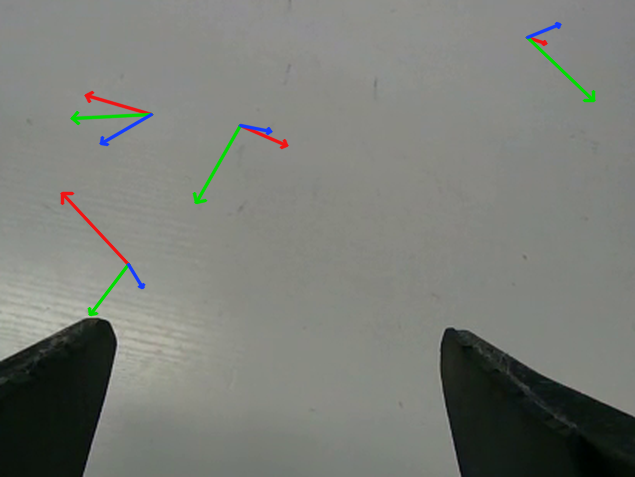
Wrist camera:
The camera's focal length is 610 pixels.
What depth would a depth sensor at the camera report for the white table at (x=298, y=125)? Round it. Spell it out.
sixteen inches
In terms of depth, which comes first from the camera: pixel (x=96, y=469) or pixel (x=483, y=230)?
pixel (x=96, y=469)
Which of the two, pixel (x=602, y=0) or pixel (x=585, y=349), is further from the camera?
pixel (x=602, y=0)
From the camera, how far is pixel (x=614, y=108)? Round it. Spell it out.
nineteen inches
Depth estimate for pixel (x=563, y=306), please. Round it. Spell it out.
seventeen inches
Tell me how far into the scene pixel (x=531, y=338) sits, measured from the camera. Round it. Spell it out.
seventeen inches
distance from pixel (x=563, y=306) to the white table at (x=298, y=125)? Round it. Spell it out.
nine inches
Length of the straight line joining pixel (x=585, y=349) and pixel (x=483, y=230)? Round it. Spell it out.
four inches
